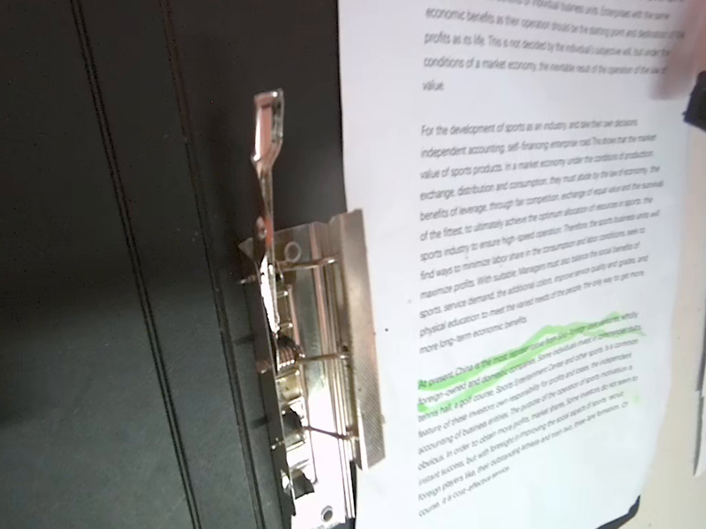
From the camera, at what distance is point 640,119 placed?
0.243 metres

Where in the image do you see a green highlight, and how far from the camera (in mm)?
[536,352], 222 mm

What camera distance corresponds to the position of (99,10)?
10.5 cm

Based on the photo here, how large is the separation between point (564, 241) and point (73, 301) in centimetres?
19.4

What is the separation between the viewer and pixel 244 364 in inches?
5.39

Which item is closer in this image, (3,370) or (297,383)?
(3,370)

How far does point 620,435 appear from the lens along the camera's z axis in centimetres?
27.8

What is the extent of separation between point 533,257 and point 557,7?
0.279 ft

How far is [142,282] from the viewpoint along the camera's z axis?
11.6 cm

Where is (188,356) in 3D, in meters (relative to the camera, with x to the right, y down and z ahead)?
(-0.047, 0.024, 0.126)

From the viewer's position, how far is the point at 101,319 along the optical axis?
11.0 centimetres

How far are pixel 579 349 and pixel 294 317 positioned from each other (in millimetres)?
160

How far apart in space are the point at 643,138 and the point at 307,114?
174 mm

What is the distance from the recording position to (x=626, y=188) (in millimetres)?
245

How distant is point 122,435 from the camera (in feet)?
0.381

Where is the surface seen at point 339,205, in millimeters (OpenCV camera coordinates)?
(-6, -16, 151)

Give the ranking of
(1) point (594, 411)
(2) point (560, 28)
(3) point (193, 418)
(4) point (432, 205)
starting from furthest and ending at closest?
(1) point (594, 411) > (2) point (560, 28) > (4) point (432, 205) > (3) point (193, 418)

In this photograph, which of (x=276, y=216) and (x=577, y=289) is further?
(x=577, y=289)
